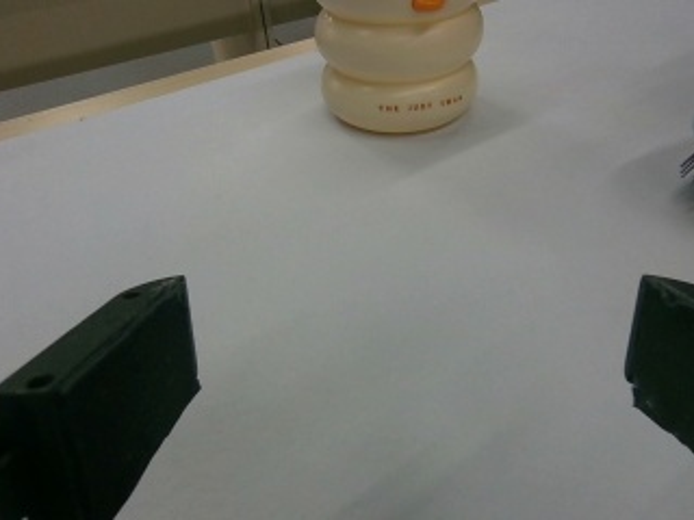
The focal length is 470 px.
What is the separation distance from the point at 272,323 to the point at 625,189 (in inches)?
7.85

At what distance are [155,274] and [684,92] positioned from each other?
37.1cm

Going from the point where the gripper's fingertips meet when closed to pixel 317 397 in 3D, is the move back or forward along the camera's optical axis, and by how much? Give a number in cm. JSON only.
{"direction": "forward", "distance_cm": 5.5}

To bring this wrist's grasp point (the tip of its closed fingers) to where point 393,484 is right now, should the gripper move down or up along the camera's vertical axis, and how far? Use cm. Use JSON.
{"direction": "down", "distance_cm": 6.1}

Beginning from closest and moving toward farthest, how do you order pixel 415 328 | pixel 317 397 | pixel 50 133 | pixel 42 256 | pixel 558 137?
pixel 317 397, pixel 415 328, pixel 42 256, pixel 558 137, pixel 50 133

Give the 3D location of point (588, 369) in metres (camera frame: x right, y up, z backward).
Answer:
(0.089, -0.040, -0.167)

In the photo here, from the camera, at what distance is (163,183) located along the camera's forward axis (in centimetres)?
28.1

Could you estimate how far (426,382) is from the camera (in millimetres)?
169

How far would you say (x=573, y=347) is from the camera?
0.572 ft

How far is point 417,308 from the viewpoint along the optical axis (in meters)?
0.195

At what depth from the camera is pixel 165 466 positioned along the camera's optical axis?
153 mm

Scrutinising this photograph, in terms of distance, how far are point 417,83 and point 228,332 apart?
17.8 centimetres

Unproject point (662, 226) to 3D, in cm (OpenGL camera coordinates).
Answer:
(15.5, 1.7, -22.2)

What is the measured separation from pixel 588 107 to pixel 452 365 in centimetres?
24.3

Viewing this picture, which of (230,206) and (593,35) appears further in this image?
(593,35)

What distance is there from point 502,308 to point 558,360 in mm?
31

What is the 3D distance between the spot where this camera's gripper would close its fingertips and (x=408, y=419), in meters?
0.066

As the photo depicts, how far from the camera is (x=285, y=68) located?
0.408m

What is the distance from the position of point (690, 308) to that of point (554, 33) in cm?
43.9

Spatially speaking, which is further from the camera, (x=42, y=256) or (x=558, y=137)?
(x=558, y=137)

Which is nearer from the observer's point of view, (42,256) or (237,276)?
(237,276)

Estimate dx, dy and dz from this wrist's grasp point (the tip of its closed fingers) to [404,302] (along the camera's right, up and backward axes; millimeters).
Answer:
(9, -10, -85)

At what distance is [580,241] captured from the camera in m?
0.218

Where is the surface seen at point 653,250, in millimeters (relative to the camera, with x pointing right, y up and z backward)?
(143, 5, -210)

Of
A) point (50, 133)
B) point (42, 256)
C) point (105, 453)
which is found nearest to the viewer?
point (105, 453)

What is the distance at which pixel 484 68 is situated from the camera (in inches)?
14.97

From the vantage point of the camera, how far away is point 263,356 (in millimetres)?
183
